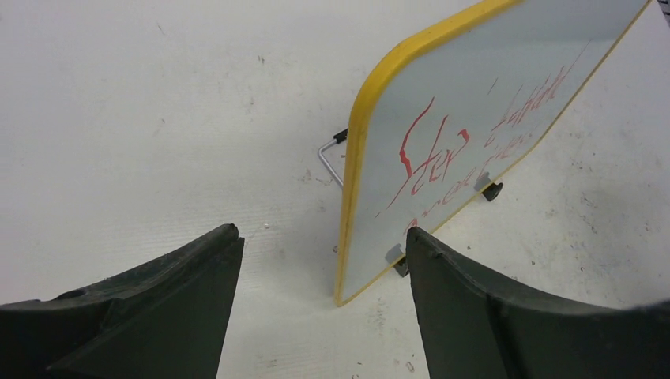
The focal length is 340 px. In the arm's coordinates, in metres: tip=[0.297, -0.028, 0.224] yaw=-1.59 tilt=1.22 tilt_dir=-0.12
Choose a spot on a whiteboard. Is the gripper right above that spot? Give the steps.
Whiteboard: at (466, 94)
Spot straight below the gripper: (272, 274)
Offset right in the picture ≈ 0.068 m
Offset up in the picture ≈ 0.070 m
Picture right, in the arm's axes = (cos(yaw), sin(yaw)) = (cos(-1.59), sin(-1.59)) = (-0.019, -1.000)
Picture up, in the arm's axes = (-sin(yaw), cos(yaw)) = (1.000, -0.019)
Move = offset right × picture right + offset up × picture up = 0.068 × (-0.019, -1.000) + 0.070 × (1.000, -0.019) = (0.069, -0.069) m
Goal = tip + move = (0.297, -0.028) + (0.069, -0.069) = (0.366, -0.097) m
Length of the move = √(0.069² + (-0.069)²) = 0.098 m
Lined up (within 0.02 m)? 0.098 ≥ 0.02, so no
